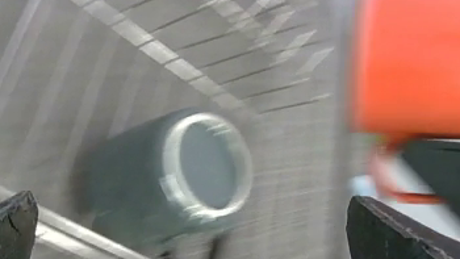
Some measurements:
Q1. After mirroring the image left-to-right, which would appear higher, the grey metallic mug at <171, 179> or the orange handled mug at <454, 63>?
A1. The orange handled mug.

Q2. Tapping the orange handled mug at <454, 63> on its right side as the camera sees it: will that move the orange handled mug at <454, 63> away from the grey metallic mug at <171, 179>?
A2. No.

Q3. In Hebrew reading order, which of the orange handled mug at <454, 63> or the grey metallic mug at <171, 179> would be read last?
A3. The grey metallic mug.

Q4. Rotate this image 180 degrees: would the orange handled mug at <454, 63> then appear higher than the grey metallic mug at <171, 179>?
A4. No.

